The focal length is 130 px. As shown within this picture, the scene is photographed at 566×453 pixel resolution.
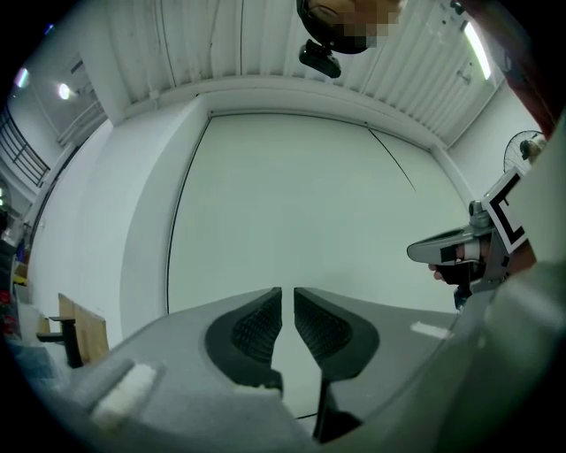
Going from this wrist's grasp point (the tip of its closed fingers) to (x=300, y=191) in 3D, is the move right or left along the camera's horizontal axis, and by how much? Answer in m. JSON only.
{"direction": "right", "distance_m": 0.072}

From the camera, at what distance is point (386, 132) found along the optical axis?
4.202ft

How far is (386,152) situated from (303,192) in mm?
1114

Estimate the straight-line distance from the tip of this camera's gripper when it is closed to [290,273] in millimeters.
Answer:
410

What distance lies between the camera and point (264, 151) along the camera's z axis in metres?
0.781

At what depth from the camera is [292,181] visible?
691 millimetres

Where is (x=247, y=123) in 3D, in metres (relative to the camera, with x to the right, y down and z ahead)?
(-0.312, -0.843, 0.934)

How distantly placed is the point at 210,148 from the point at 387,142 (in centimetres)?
178.4

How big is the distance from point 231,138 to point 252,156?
28.0 cm

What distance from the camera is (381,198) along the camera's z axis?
73.2cm

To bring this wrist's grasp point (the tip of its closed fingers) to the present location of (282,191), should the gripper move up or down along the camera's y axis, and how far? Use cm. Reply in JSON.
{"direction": "up", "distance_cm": 21.8}

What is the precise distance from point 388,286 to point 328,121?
4.842ft

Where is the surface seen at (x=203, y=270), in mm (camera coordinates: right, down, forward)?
(-316, 180, 460)

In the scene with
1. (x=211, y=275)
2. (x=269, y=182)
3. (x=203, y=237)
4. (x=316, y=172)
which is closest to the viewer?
(x=211, y=275)

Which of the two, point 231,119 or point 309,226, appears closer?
point 309,226

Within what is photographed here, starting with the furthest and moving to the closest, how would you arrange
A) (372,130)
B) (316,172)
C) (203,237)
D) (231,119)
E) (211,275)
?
(372,130) → (231,119) → (316,172) → (203,237) → (211,275)

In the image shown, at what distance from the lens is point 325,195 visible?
0.675 m

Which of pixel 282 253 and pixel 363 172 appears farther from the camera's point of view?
pixel 363 172

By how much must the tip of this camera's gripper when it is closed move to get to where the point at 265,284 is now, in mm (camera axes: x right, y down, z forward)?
(-78, 171, 359)

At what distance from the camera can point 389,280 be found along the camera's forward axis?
1.697 ft

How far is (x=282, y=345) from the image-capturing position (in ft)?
1.245

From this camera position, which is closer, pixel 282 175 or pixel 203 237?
pixel 203 237

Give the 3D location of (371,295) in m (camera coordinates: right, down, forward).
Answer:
(0.384, 0.316, 0.483)

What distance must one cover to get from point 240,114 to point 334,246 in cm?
136.6

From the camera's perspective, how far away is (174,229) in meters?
0.510

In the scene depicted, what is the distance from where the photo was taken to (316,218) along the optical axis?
2.001 ft

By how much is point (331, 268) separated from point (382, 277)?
277 mm
